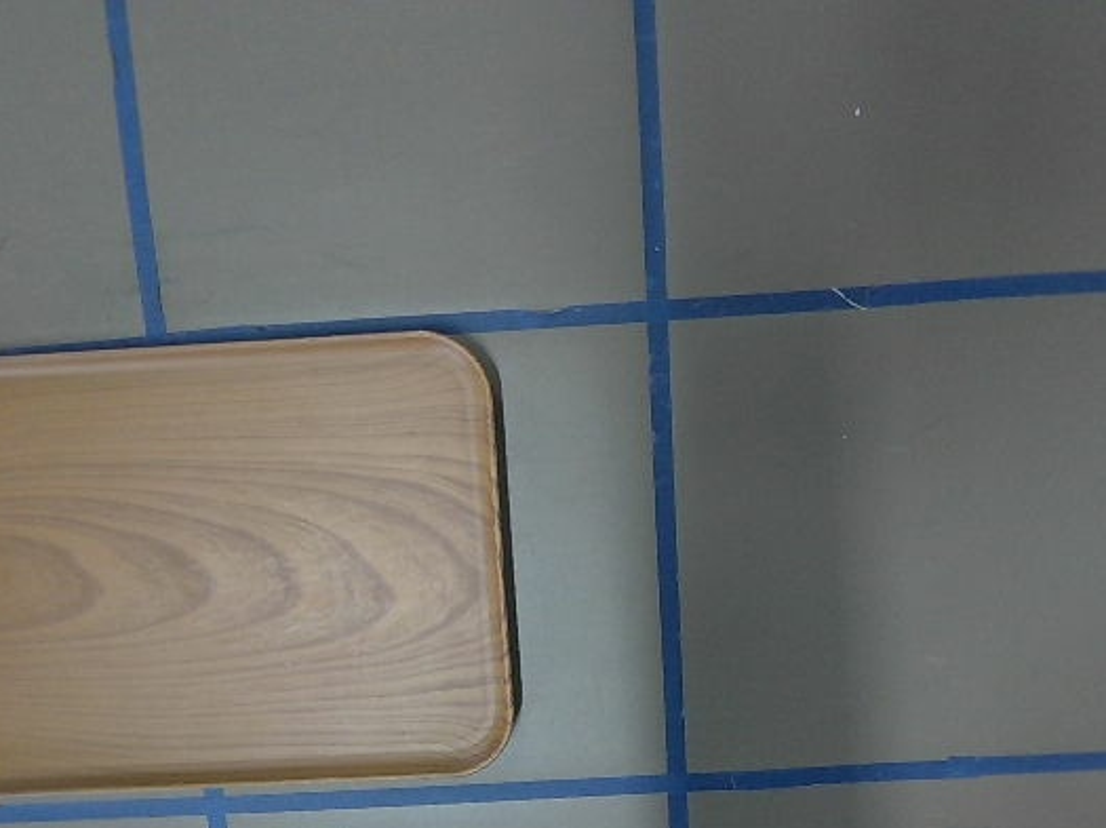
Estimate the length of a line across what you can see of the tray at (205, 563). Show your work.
Physical size: about 22.4 cm
Edges: (183, 348), (206, 781)
Apparent size = sqrt((206 - 183)^2 + (781 - 348)^2) = 434 px
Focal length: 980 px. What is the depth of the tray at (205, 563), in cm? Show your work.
Depth = focal length * physical size / apparent size = 980 * 22.4 / 434 = 50.6 cm
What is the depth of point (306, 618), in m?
0.496
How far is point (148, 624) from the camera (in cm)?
49.8
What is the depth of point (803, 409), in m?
0.475
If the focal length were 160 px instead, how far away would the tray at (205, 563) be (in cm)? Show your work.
Depth = focal length * physical size / apparent size = 160 * 22.4 / 434 = 8.3 cm
